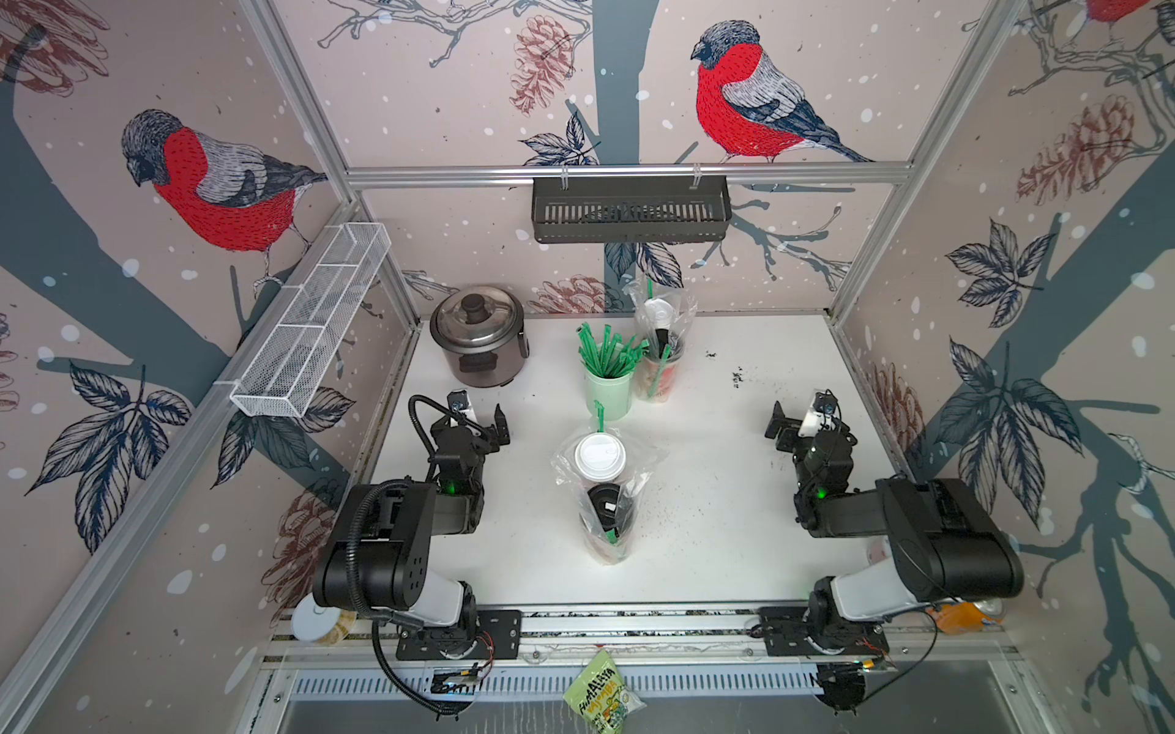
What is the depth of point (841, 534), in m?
0.653
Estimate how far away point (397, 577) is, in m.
0.442
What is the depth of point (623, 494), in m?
0.659
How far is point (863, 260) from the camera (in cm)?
111.7
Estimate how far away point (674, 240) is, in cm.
111.2
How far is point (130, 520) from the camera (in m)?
0.515
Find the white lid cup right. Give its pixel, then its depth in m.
(661, 311), 0.996 m
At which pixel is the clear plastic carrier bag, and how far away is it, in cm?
(664, 312), 99.2 cm
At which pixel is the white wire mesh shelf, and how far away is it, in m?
(349, 252), 0.931 m
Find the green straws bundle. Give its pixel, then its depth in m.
(611, 357), 0.980 m
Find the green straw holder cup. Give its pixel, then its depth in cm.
(614, 393), 96.4 cm
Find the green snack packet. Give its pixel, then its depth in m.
(598, 689), 0.695 m
